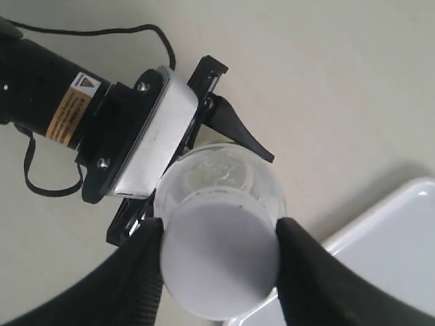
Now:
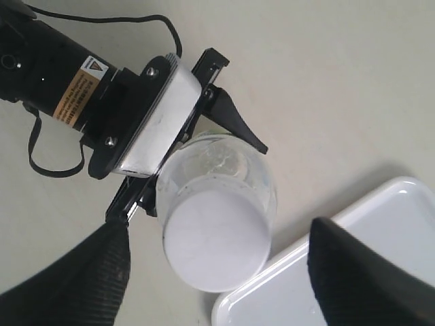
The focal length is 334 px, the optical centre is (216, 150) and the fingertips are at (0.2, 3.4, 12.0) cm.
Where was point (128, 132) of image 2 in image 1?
[121, 151]
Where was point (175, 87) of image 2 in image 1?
[169, 102]
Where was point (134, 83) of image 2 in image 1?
[127, 98]
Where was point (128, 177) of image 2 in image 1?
[127, 198]
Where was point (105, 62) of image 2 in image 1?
[97, 77]
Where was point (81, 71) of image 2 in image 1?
[71, 89]
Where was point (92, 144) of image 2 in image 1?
[86, 164]
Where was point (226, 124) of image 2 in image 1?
[228, 133]
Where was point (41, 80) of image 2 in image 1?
[30, 101]
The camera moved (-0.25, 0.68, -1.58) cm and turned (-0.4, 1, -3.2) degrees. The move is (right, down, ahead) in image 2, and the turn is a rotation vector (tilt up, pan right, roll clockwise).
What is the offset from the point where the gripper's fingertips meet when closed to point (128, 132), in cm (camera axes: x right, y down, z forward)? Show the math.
In image 1: (121, 151)
Lens distortion: small
Corrected for the turn = (121, 151) rotated by (0.4, -1, 3.2) degrees = (115, 143)
Shift in x = 115 − 128 = -13 px
Pixels from centre = 115 − 216 = -101 px
Depth = (focal length × move right − pixels from centre × move ahead) ÷ shift = (334 × (-0.25) − (-101) × (-1.58)) ÷ (-13) = (-83.5 − 159.58) ÷ (-13) = -243.08 ÷ (-13) = 18.7 cm
Right of the camera = (x − centre x) × depth ÷ focal length = (128 − 216) × 18.7 ÷ 334 = -4.9 cm
Down from the camera = (y − centre y) × depth ÷ focal length = (132 − 150) × 18.7 ÷ 334 = -1.0 cm
From the fingertips = (right, down, depth) − fingertips = (-4.9, -1.0, 18.7) − (0.2, 3.4, 12.0) = (-5.1, -4.4, 6.7) cm
Between the fingers? no
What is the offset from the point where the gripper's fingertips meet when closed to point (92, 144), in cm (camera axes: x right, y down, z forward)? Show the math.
In image 1: (86, 164)
Lens distortion: small
Corrected for the turn = (86, 164) rotated by (0.4, -1, 3.2) degrees = (79, 154)
Shift in x = 79 − 92 = -13 px
Pixels from centre = 79 − 216 = -137 px
Depth = (focal length × move right − pixels from centre × move ahead) ÷ shift = (334 × (-0.25) − (-137) × (-1.58)) ÷ (-13) = (-83.5 − 216.46) ÷ (-13) = -299.96 ÷ (-13) = 23.1 cm
Right of the camera = (x − centre x) × depth ÷ focal length = (92 − 216) × 23.1 ÷ 334 = -8.6 cm
Down from the camera = (y − centre y) × depth ÷ focal length = (144 − 150) × 23.1 ÷ 334 = -0.4 cm
From the fingertips = (right, down, depth) − fingertips = (-8.6, -0.4, 23.1) − (0.2, 3.4, 12.0) = (-8.8, -3.8, 11.1) cm
Between the fingers? no
